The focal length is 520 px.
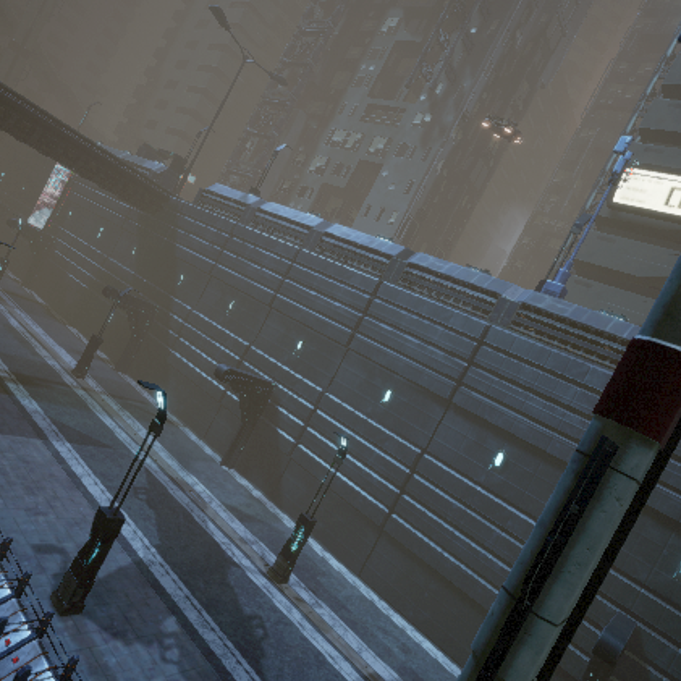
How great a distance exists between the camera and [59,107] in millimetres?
82375

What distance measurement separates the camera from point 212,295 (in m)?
31.9

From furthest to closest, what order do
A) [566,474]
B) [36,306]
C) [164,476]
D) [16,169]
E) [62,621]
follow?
[16,169] > [36,306] > [164,476] > [62,621] > [566,474]

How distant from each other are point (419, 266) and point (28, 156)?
4816 centimetres

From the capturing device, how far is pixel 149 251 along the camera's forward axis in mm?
37104

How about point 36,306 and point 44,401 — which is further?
point 36,306

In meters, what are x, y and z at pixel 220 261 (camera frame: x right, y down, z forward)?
(-7.28, -4.77, 32.08)

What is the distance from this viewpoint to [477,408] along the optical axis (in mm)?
20417

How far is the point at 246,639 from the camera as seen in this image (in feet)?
45.7

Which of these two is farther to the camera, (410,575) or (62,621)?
(410,575)

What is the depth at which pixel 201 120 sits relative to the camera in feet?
227

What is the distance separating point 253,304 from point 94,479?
13703mm

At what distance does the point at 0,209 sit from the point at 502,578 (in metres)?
56.0

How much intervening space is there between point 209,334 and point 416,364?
1379 cm

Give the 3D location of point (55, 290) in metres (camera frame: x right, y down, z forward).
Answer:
(-23.21, -3.99, 43.13)

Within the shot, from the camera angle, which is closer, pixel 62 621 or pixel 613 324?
pixel 62 621

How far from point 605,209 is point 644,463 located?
3004cm

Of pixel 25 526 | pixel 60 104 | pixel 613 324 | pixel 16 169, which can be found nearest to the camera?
pixel 25 526

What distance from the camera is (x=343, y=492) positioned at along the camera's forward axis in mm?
22651

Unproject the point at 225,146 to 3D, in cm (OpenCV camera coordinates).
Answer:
(-1541, -2600, 7139)

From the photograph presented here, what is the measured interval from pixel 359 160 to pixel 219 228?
2028 cm

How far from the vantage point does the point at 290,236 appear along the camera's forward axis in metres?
30.2

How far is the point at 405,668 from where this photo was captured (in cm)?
1632
